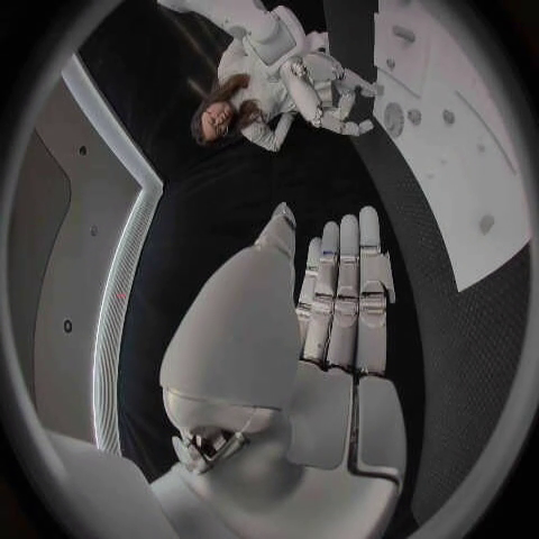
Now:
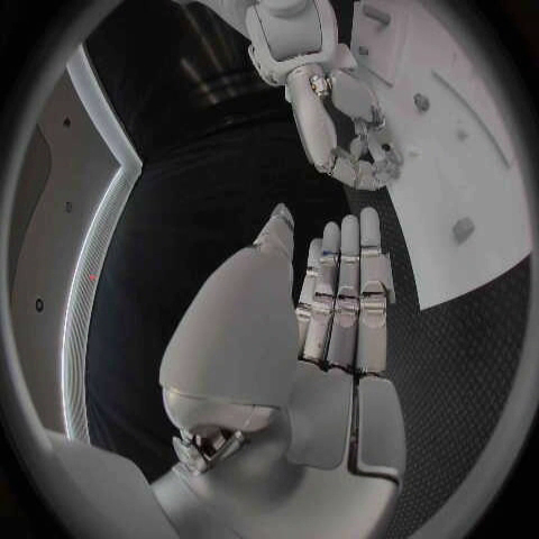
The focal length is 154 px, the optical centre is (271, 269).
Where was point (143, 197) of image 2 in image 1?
[166, 215]
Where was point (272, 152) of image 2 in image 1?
[291, 159]
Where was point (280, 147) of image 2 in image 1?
[298, 153]
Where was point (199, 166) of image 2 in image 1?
[220, 181]
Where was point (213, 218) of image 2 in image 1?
[241, 230]
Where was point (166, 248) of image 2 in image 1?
[195, 263]
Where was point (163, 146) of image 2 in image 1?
[181, 165]
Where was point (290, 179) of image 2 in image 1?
[312, 183]
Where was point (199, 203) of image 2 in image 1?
[224, 217]
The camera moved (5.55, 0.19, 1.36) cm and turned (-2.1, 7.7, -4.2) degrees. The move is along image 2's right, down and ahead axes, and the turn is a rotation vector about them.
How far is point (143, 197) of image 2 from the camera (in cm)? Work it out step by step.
Same point in image 1: (166, 215)
Lens distortion: too large to triangulate
Estimated depth: about 106.0 cm
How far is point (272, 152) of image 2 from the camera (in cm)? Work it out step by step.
Same point in image 1: (291, 159)
Lens distortion: too large to triangulate
Estimated depth: about 106.2 cm
